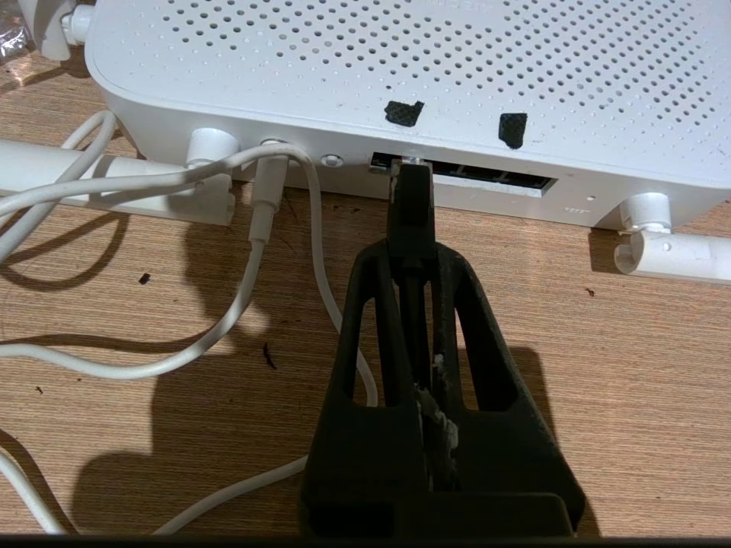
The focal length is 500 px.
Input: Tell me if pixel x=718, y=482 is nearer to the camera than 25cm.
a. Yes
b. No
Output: a. Yes
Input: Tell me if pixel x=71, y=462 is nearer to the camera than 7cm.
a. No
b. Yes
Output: a. No
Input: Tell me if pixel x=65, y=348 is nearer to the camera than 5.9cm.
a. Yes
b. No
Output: b. No
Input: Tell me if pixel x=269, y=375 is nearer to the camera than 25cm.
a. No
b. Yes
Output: b. Yes
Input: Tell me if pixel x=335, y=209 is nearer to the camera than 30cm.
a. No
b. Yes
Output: b. Yes
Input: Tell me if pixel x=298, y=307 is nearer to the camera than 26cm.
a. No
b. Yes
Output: b. Yes
